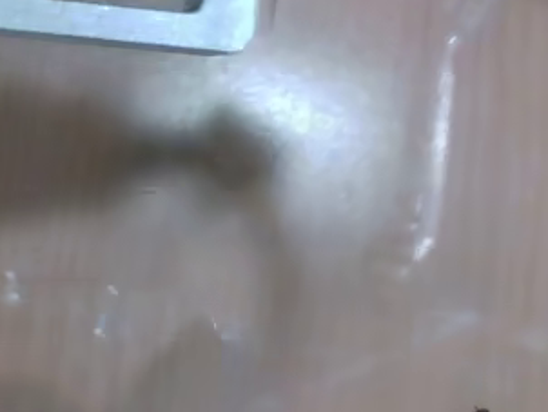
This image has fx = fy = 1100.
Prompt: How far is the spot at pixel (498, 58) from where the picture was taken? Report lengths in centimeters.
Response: 22.8

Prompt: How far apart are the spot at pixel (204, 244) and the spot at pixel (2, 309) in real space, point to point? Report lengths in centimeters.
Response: 4.1

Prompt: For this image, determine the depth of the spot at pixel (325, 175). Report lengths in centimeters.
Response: 22.1

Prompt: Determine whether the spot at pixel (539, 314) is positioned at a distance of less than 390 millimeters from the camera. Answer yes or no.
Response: Yes

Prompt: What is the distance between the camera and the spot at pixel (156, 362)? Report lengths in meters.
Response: 0.215

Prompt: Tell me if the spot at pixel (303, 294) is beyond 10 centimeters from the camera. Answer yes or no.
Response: Yes

